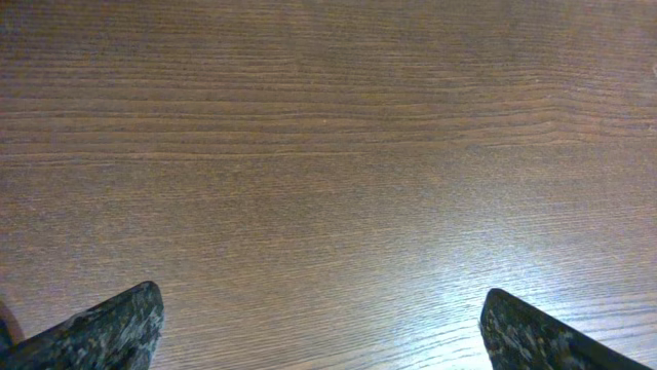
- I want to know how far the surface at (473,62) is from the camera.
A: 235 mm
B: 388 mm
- A
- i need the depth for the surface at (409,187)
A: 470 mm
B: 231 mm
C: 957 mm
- B
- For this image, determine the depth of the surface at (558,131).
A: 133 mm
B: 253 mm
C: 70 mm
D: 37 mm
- B
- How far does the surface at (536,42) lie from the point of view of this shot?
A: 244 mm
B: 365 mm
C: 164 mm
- A
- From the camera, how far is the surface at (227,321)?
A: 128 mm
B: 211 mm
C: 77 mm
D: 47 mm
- B
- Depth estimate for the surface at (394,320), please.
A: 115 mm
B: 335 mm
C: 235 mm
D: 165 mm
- C
